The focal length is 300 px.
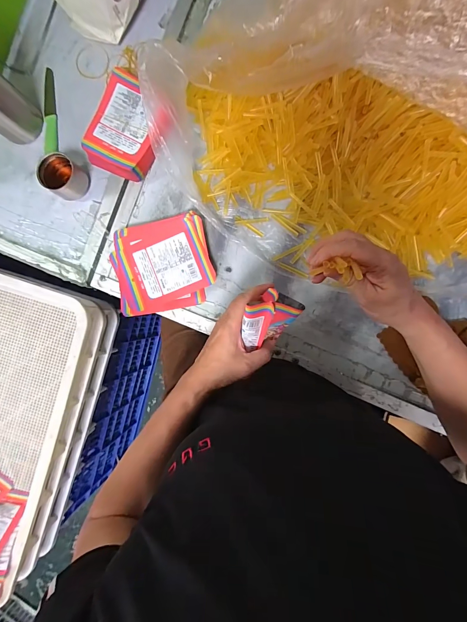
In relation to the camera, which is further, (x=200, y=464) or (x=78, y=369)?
(x=78, y=369)

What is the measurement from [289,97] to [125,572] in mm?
586

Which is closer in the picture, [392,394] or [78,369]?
[392,394]

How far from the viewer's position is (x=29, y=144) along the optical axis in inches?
21.16

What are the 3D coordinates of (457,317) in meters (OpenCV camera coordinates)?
(0.344, 0.010, 0.463)

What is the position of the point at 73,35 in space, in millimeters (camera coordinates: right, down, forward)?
(-279, -480, 525)

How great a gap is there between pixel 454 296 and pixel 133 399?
982mm

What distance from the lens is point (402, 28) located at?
14.38 inches

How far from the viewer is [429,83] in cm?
38.4

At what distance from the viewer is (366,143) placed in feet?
1.478

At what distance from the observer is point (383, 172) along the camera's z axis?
45.3 cm

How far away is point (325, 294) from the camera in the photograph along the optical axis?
0.481 meters

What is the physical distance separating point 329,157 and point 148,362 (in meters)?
0.906

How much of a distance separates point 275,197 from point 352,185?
0.388 feet

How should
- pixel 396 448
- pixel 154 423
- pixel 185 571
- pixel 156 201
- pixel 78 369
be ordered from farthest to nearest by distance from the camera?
pixel 78 369, pixel 156 201, pixel 154 423, pixel 396 448, pixel 185 571

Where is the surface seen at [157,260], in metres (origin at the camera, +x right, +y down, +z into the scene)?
(-0.126, -0.084, 0.500)

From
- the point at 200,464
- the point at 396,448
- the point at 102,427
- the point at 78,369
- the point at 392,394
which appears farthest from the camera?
the point at 102,427

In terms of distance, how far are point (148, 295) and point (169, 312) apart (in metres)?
0.047

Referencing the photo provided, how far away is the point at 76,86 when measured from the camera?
1.739ft

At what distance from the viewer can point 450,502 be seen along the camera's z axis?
12.07 inches

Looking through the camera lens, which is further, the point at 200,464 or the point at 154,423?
the point at 154,423

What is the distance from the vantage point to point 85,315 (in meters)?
0.580

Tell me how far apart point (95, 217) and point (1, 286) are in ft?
0.966
